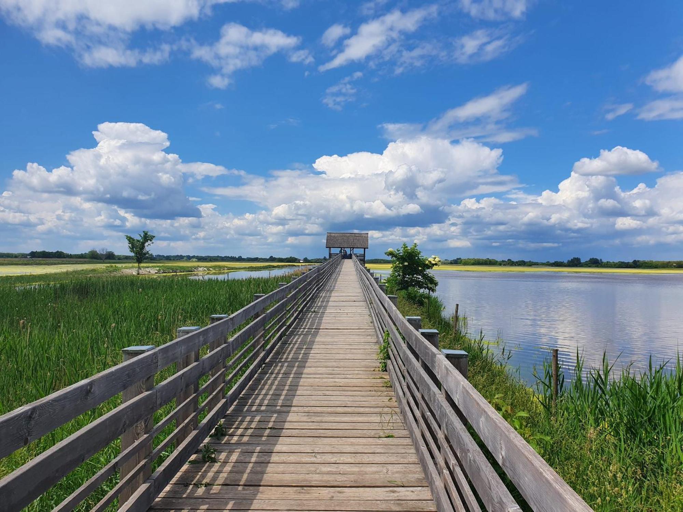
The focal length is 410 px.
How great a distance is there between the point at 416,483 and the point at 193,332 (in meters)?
2.46

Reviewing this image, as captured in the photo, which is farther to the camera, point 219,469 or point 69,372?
point 69,372

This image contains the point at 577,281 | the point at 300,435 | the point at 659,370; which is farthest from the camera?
the point at 577,281

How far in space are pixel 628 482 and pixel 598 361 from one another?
981 centimetres

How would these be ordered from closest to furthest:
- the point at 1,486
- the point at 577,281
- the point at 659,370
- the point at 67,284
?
the point at 1,486
the point at 659,370
the point at 67,284
the point at 577,281

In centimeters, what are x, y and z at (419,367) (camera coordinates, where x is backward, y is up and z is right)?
(-394, -108, 76)

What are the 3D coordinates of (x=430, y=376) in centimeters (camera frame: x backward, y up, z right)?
(-438, -131, 97)

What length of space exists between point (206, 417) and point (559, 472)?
3856 millimetres

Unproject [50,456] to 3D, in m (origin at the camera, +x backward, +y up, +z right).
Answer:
(-1.99, -0.98, -1.43)

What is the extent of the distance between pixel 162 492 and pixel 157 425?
0.61m

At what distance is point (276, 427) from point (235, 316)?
1.47m

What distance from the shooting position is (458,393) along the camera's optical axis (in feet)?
8.80

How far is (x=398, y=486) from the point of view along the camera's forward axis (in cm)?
342

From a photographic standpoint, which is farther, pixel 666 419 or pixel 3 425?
pixel 666 419

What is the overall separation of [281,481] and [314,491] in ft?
1.06

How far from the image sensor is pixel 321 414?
501cm

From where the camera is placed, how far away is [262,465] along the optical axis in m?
3.76

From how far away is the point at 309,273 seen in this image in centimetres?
1642

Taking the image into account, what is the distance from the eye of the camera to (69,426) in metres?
4.51

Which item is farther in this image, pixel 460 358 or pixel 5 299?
pixel 5 299

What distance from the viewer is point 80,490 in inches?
90.7

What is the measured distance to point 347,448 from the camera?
13.5 feet

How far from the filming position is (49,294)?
1564 centimetres
